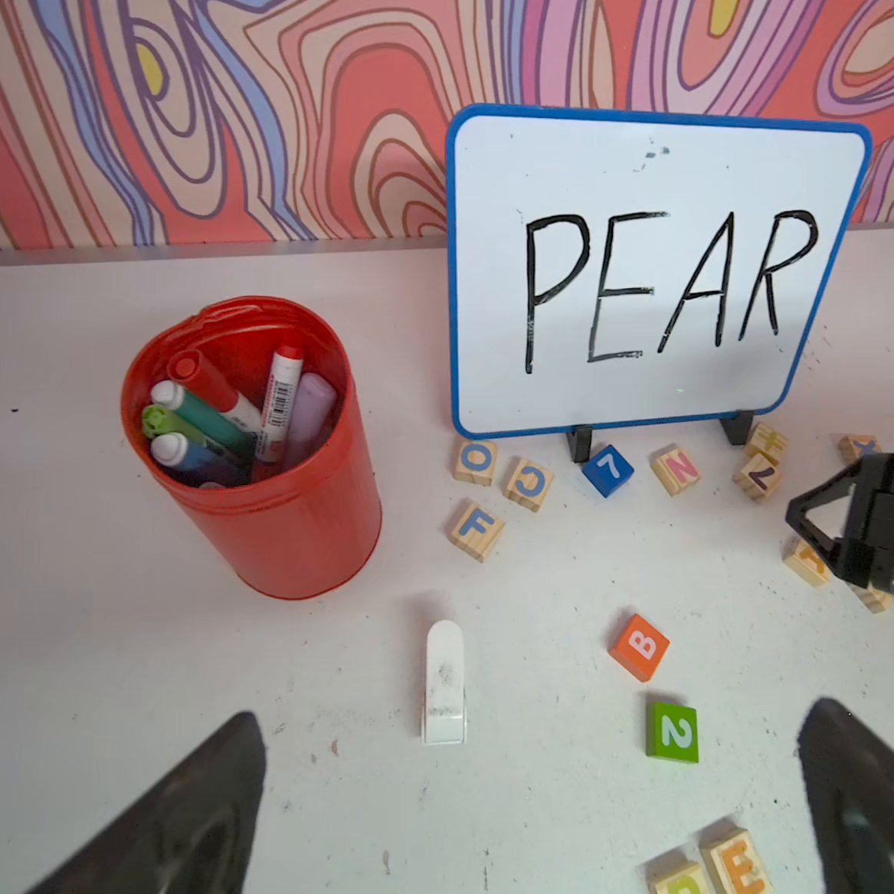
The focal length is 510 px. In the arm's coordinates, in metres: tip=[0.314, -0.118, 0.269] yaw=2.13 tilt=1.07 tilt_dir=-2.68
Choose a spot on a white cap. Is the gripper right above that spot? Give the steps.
White cap: at (169, 445)
Spot straight below the gripper: (437, 796)
Offset right in the image ≈ -0.142 m
Offset up in the image ≈ 0.125 m
Image right, in the arm's axes = (cos(yaw), sin(yaw)) = (cos(2.13), sin(2.13)) = (-0.531, 0.848)
Image up, in the arm's axes = (-sin(yaw), cos(yaw)) = (-0.848, -0.531)
Move = offset right · image right + offset up · image up = -0.142 · (-0.531, 0.848) + 0.125 · (-0.848, -0.531) = (-0.031, -0.187) m
Goal = tip + move = (0.314, -0.118) + (-0.031, -0.187) = (0.283, -0.305) m
Distance to move = √((-0.031)² + (-0.187)²) = 0.190 m
Lined up (within 0.02 m)? 0.190 ≥ 0.02, so no
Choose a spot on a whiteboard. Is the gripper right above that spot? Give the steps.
Whiteboard: at (563, 355)
Spot straight below the gripper: (437, 796)
Offset right in the image ≈ 0.069 m
Offset up in the image ≈ 0.263 m
Image right, in the arm's axes = (cos(yaw), sin(yaw)) = (cos(2.13), sin(2.13)) = (-0.531, 0.848)
Image up, in the arm's axes = (-sin(yaw), cos(yaw)) = (-0.848, -0.531)
Move = offset right · image right + offset up · image up = 0.069 · (-0.531, 0.848) + 0.263 · (-0.848, -0.531) = (-0.260, -0.081) m
Goal = tip + move = (0.314, -0.118) + (-0.260, -0.081) = (0.054, -0.199) m
Distance to move = √((-0.260)² + (-0.081)²) = 0.272 m
Lined up (within 0.02 m)? 0.272 ≥ 0.02, so no
